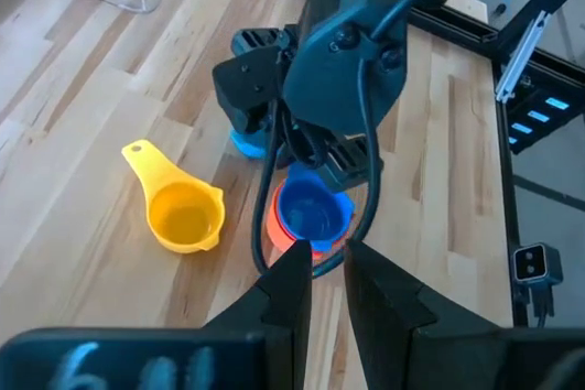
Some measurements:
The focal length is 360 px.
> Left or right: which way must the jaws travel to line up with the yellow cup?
left
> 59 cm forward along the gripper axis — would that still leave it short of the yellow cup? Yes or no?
no
